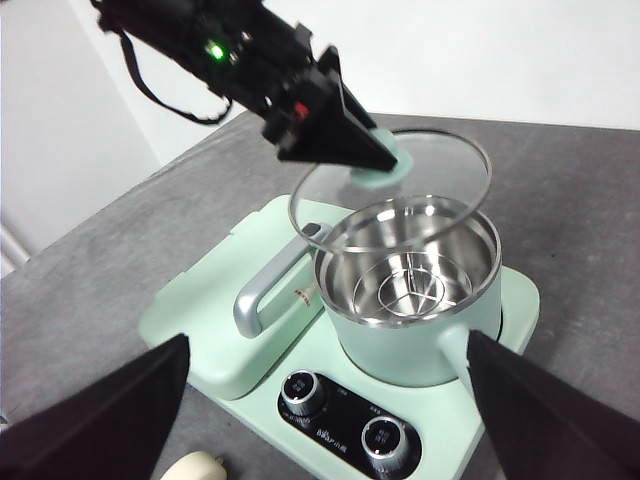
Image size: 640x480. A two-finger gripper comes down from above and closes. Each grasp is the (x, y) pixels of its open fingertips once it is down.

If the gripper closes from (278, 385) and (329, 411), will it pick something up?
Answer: Yes

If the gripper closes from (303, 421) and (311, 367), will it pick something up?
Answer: No

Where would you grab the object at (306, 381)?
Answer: [[280, 414], [325, 376]]

